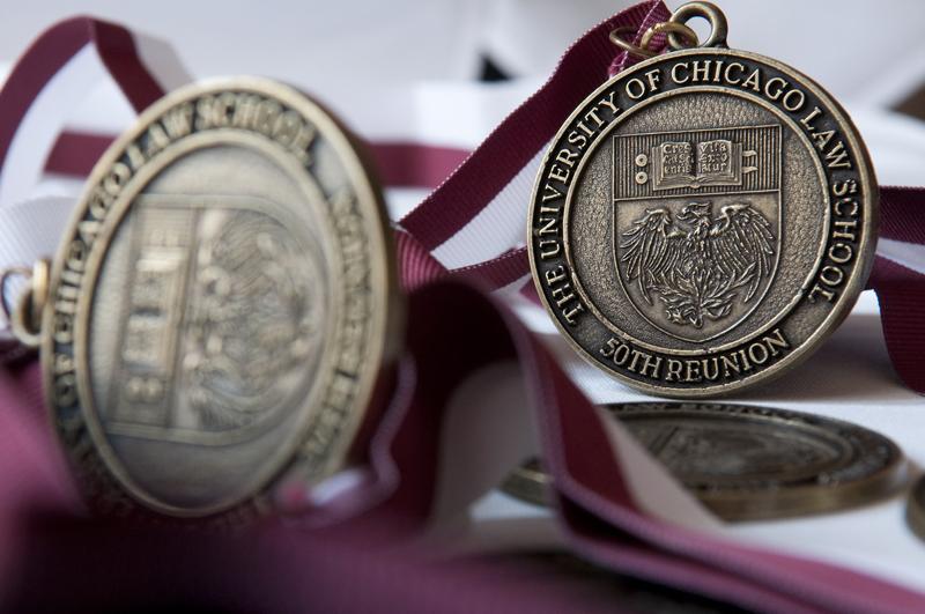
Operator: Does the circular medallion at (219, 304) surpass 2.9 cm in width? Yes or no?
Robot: Yes.
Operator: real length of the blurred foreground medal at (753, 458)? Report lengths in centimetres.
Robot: 6.1 cm.
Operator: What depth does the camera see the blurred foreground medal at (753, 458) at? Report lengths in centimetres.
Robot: 29.7 cm.
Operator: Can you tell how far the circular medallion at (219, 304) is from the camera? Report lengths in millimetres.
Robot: 270 mm.
